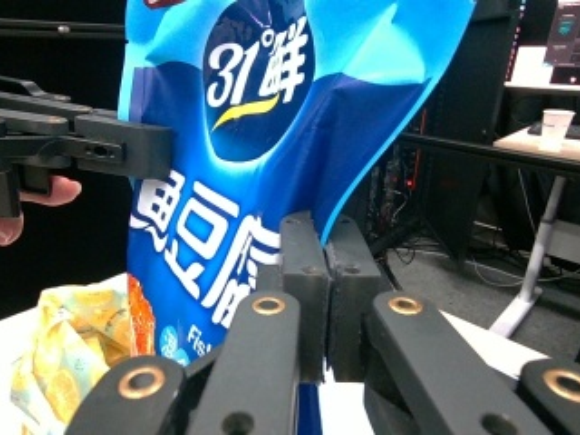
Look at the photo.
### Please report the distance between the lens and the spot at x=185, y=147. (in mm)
Approx. 171 mm

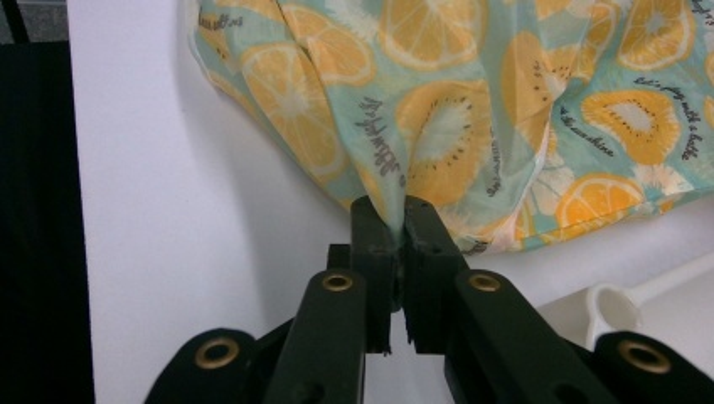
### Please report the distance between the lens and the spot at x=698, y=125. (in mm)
Approx. 176 mm

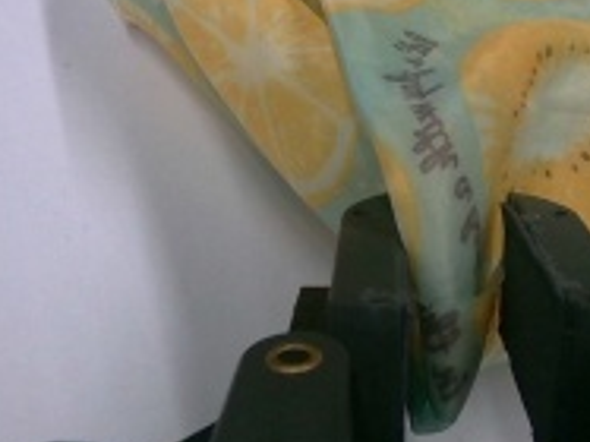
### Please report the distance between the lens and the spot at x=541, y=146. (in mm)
Approx. 100 mm

